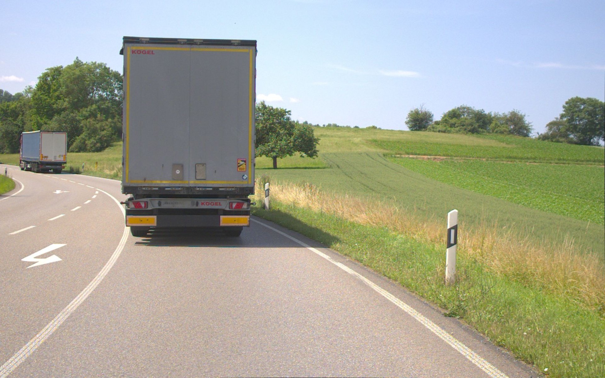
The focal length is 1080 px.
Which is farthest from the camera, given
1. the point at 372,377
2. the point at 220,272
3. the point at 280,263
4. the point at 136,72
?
the point at 136,72

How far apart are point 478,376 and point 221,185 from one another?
12633 millimetres

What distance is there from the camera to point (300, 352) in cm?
899

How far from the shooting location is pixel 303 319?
1102cm

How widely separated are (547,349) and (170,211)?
1330 cm

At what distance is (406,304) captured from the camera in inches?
484

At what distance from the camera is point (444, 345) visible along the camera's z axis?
9.49 meters

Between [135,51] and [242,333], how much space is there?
10.9m

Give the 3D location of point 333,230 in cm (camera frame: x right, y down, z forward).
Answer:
(75, 101, 2426)

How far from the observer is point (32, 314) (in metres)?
11.3

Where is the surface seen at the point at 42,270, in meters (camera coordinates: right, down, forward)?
(-3.76, 1.24, 15.73)

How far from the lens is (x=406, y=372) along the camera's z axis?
822 centimetres

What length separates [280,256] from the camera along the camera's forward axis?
61.0ft

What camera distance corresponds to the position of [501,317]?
10.7 metres

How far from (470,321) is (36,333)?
170 inches

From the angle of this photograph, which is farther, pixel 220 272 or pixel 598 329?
pixel 220 272

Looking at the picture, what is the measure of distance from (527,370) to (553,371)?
32cm

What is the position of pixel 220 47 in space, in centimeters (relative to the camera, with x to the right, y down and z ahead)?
(-149, -255, 2013)

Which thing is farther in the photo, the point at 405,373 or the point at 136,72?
the point at 136,72

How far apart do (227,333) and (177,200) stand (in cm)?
1372

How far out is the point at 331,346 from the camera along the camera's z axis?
9.41 m

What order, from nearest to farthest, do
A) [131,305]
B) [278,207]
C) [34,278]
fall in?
[131,305] → [34,278] → [278,207]

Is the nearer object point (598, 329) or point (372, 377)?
point (372, 377)
